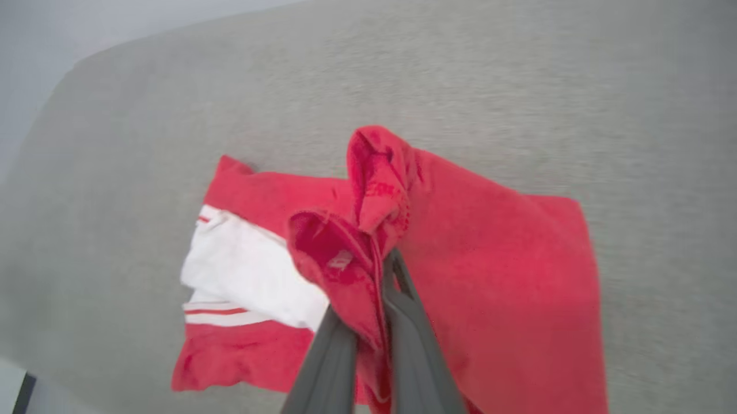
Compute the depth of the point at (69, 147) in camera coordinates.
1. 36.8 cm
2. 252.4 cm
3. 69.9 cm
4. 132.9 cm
1
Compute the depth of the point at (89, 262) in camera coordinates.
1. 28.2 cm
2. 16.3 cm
1
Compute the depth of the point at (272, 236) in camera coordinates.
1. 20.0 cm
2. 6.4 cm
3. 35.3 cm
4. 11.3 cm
1
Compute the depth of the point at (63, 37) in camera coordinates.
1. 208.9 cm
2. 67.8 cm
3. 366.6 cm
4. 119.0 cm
2
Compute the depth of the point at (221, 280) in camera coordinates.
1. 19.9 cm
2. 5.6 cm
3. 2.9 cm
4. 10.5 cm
1
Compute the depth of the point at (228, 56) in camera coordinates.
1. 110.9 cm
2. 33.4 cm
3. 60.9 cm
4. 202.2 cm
2
